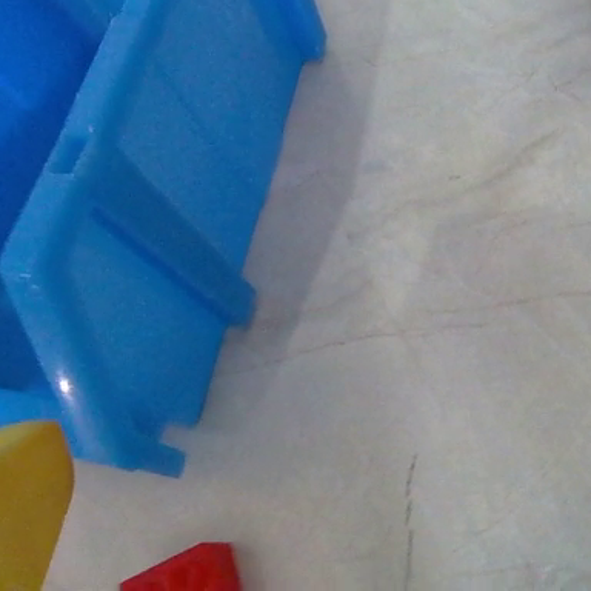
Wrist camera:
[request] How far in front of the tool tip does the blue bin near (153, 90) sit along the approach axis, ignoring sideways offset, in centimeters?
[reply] 10.8 centimeters from the fingertips.
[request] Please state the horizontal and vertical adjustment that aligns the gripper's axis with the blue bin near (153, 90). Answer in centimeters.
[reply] The alignment correction needed for the blue bin near (153, 90) in the gripper's frame is 6.0 centimeters to the left and 3.0 centimeters up.
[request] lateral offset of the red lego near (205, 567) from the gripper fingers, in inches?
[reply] Roughly 1.8 inches to the left for the red lego near (205, 567).
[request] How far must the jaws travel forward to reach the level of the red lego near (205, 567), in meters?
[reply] Still 0.053 meters.
